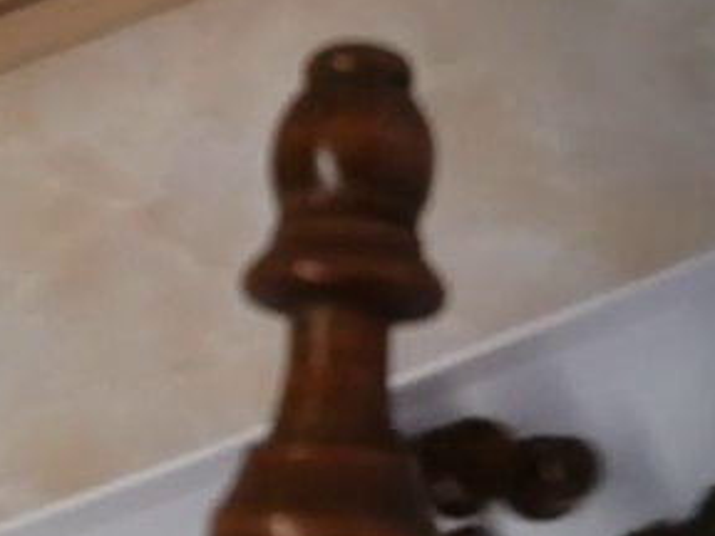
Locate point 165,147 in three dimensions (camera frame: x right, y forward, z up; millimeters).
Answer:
(-37, 243, 23)

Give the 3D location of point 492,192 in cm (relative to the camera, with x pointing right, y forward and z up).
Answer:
(2.6, 24.7, 1.5)

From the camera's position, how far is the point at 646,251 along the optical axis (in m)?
0.247

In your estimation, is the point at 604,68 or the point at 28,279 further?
the point at 604,68

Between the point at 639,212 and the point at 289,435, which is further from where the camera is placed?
the point at 639,212

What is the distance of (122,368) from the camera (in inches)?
9.13

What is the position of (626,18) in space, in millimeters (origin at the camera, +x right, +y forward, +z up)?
(56, 259, 51)

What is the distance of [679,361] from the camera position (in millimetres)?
240

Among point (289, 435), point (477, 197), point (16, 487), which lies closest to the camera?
point (289, 435)

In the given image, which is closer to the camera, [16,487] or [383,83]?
[383,83]

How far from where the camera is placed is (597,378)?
238mm

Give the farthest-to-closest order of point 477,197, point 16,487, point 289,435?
1. point 477,197
2. point 16,487
3. point 289,435

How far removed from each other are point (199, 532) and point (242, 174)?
6.9 centimetres

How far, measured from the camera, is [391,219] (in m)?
0.091

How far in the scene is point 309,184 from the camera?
91 millimetres

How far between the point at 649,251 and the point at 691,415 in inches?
1.30

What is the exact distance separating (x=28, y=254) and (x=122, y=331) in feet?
0.078

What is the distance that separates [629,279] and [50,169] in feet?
0.374

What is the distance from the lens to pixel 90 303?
0.234m

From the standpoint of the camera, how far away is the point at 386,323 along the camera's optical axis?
9.0 centimetres

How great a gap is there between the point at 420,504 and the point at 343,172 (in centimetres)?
2.4

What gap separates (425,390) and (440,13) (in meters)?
0.078

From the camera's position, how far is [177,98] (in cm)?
24.6
